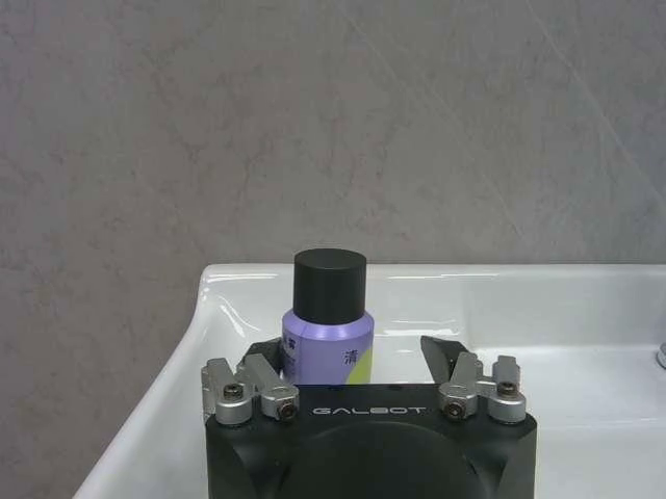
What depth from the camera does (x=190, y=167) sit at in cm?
31.6

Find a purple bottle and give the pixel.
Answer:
(328,331)

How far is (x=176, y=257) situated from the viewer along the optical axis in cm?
33.5

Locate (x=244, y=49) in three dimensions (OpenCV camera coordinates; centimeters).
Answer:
(-6.8, -14.9, 29.5)

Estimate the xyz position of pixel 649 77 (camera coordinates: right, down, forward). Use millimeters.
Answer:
(242, -137, 317)

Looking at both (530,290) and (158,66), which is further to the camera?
(530,290)

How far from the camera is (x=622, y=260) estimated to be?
1.176ft

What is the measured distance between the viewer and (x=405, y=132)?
1.041ft

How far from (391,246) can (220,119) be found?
0.168 m

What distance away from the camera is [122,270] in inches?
13.22

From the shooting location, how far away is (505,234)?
34.5cm

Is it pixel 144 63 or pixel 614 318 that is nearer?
pixel 144 63

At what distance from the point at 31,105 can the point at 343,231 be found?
0.822ft

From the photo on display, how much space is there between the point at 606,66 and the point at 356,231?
0.229 m

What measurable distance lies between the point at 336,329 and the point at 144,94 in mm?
239

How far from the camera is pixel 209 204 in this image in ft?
1.064

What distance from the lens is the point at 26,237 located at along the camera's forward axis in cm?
32.4
